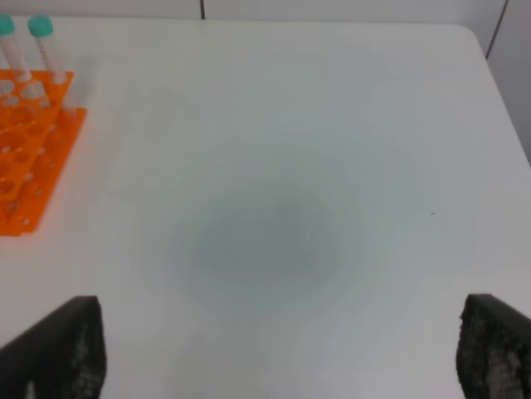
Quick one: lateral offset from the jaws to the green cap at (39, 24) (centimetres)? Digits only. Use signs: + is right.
-19.2

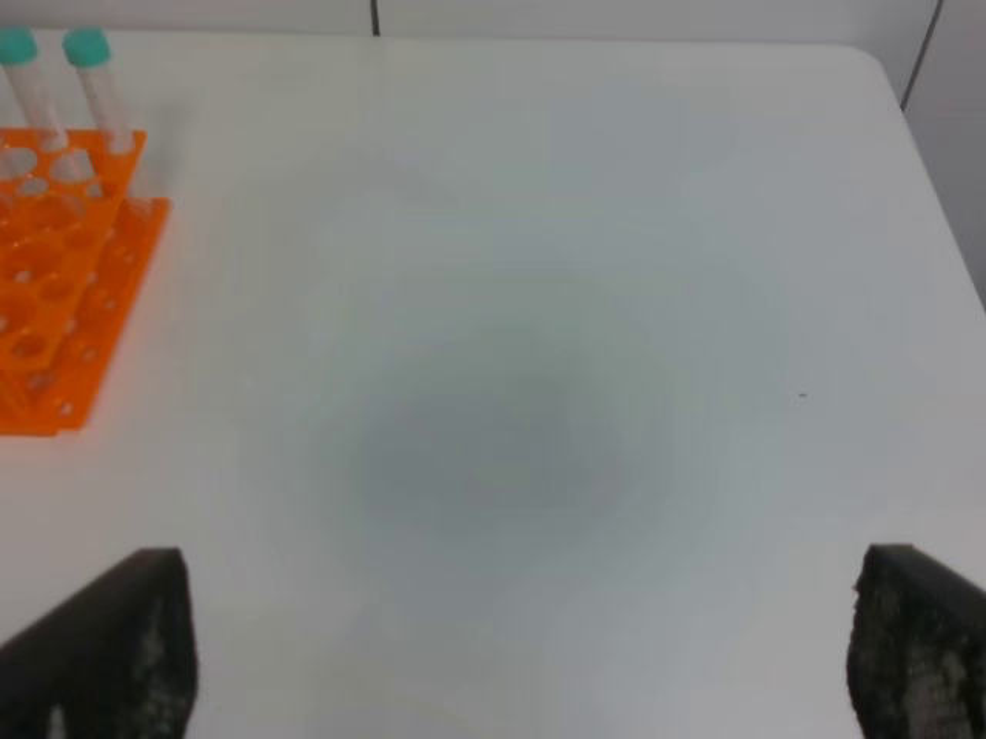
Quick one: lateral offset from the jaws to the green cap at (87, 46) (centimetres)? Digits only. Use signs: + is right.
-18.6

